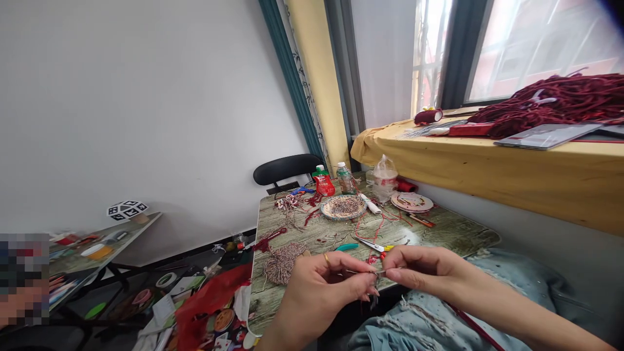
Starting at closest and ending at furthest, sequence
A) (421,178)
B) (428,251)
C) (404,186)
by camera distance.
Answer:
1. (428,251)
2. (421,178)
3. (404,186)

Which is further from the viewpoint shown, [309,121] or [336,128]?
[309,121]

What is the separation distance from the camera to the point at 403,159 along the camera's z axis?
1.990ft

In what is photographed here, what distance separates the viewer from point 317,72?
64.6 cm

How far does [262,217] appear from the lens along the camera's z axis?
726 mm

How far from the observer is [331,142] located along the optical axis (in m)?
0.842

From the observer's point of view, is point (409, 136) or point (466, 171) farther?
point (409, 136)

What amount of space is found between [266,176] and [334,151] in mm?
477

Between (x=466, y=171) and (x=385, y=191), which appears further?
(x=385, y=191)

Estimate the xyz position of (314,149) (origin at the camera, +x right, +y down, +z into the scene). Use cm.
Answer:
(1.7, -23.9, 104.5)

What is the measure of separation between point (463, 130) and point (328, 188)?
1.795 feet

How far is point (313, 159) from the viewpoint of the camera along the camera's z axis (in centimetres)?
105.5

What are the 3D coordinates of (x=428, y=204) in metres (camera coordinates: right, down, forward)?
(0.434, 0.142, 0.574)

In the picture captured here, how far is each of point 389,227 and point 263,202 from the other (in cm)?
64.4

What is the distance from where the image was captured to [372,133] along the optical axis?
730 millimetres

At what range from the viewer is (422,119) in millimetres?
700

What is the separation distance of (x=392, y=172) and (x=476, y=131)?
279mm

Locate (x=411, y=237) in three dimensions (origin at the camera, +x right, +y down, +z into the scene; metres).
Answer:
(0.303, 0.247, 0.468)

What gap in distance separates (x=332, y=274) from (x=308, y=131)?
97.0cm

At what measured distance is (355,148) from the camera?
2.695ft

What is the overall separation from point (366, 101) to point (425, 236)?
74.4 centimetres

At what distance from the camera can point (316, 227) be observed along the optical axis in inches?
23.06

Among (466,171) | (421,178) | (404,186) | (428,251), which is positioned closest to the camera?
(428,251)
